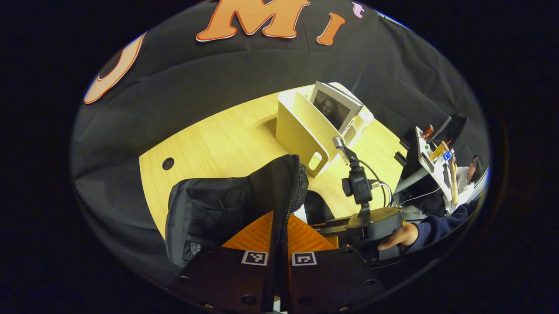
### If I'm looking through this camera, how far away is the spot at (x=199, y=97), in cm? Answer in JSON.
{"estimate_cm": 41.1}

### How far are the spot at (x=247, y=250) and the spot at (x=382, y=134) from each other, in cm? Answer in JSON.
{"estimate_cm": 85.4}

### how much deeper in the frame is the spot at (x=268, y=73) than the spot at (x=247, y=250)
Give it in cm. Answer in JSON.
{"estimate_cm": 43.2}

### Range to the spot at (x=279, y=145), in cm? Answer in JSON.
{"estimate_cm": 49.6}

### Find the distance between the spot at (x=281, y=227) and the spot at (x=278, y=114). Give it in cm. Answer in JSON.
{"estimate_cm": 37.3}

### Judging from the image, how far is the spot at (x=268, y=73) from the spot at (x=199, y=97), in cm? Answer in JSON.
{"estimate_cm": 31.1}

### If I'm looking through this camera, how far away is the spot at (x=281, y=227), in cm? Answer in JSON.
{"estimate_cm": 10.4}

